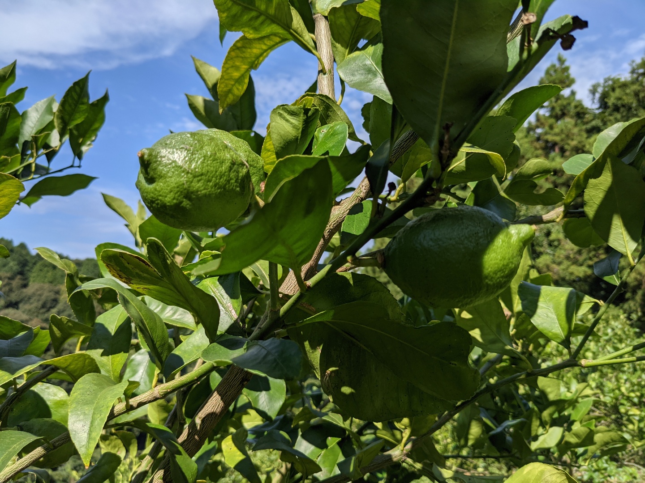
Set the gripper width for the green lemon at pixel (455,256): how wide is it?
5.4 centimetres.
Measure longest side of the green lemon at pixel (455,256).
8.2 centimetres.
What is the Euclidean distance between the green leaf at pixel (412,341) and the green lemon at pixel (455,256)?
5.6 centimetres.
